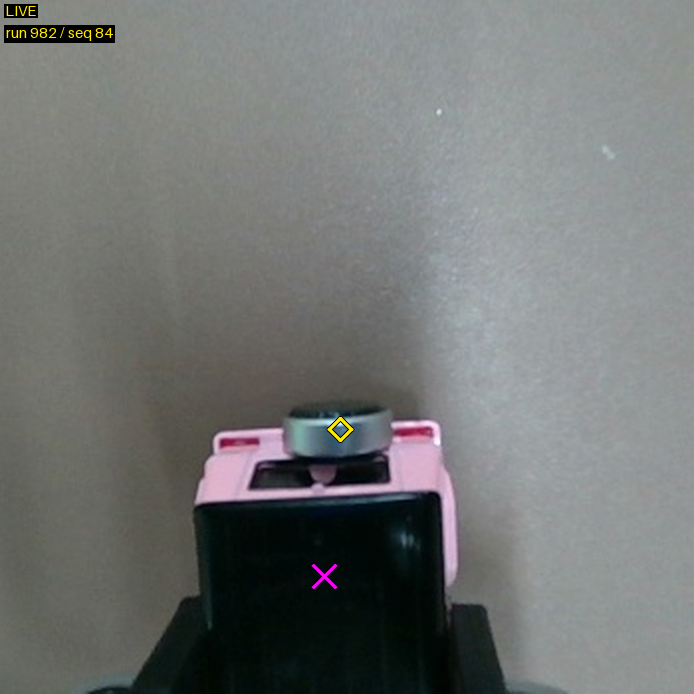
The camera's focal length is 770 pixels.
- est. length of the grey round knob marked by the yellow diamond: 20 millimetres
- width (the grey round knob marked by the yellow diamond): 10 millimetres
